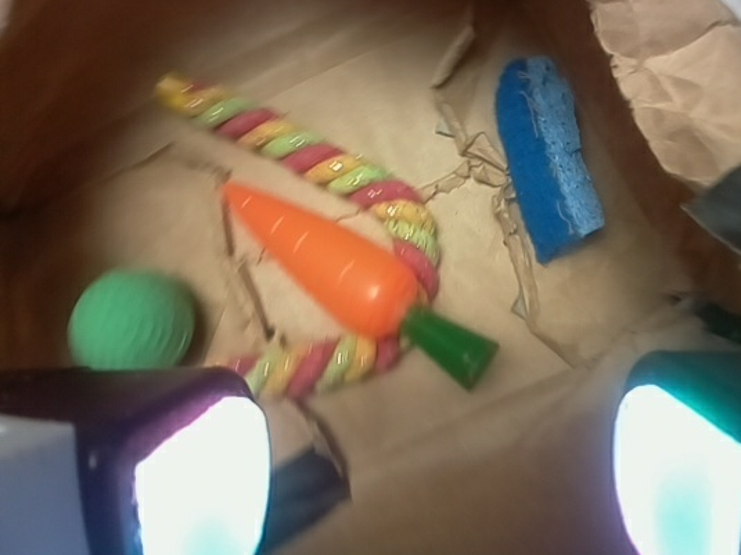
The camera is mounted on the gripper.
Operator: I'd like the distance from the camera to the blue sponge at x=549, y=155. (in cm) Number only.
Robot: 16.3
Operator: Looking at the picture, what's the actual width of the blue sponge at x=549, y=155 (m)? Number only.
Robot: 0.027
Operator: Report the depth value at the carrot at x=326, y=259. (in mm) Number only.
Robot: 170
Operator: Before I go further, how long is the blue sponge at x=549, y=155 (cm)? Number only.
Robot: 7.3
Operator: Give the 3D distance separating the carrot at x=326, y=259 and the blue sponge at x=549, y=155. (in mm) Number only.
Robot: 89
